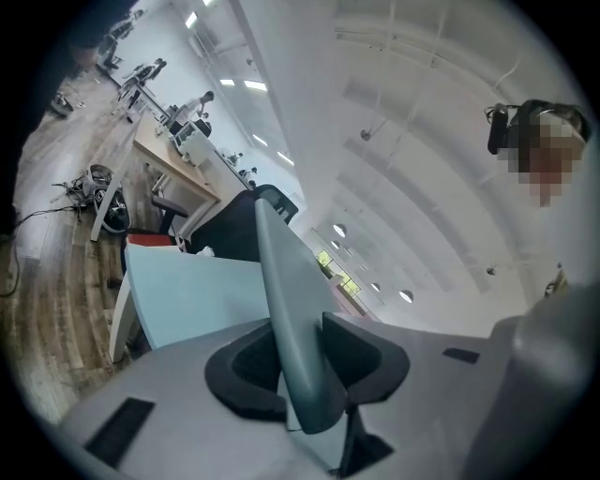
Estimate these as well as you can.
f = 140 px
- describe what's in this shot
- A fisheye gripper view of a bright open workspace with desks, chairs and a wood-look floor, a flat light blue-green piece between the black jaws, and a person with headgear and a blurred face at the right.
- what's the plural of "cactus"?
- Cacti or cactuses
- Give me the difference in range between the surface at (190, 187) and the point at pixel (287, 308), the first being farther.
- Roughly 73.9 centimetres.
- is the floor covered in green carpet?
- No, it looks like wood planks.
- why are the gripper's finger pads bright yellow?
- The pads aren't yellow, they're black.
- Estimate the depth separation of the surface at (385, 183) relative to the surface at (298, 325).
- Roughly 302.7 centimetres.
